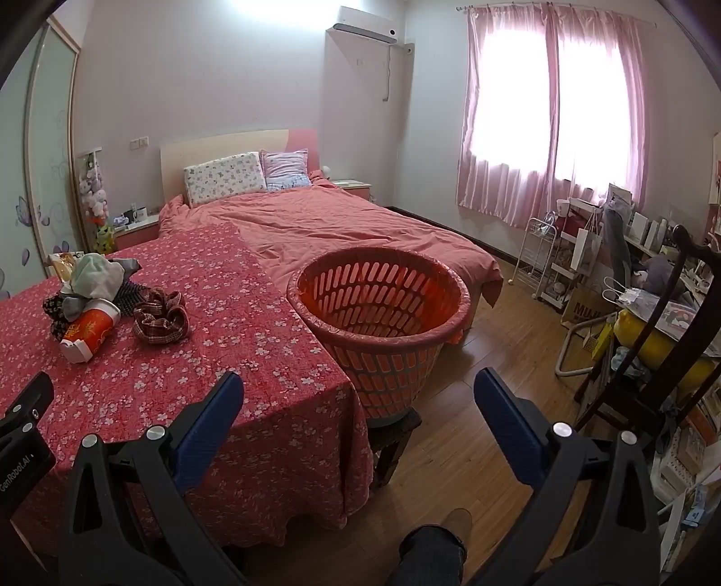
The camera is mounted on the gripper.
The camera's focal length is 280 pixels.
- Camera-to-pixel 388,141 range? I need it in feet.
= 9.5
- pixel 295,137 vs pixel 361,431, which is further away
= pixel 295,137
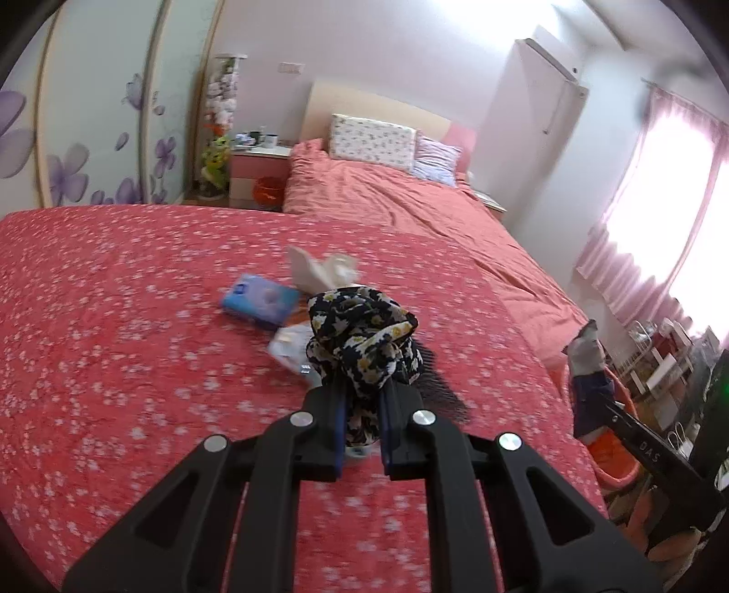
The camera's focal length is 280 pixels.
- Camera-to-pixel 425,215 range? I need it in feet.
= 4.6
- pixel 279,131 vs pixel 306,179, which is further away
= pixel 279,131
